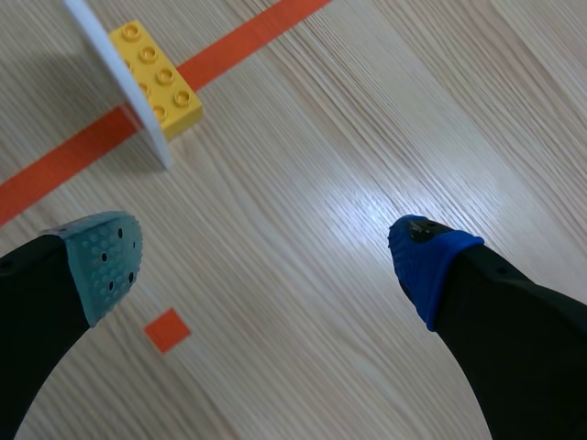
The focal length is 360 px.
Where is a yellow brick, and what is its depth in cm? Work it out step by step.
Position in the image: (176, 105)
Opposite edges: (128, 23), (187, 127)
Size in pixels = sqrt((187 - 128)^2 + (127 - 23)^2) = 120 px
Physical size ≈ 6.6 cm
Depth = focal length * physical size / size in pixels = 360 * 6.6 / 120 = 19.8 cm
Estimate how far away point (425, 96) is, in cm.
25.6
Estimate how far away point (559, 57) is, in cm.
27.8
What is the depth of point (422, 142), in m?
0.251
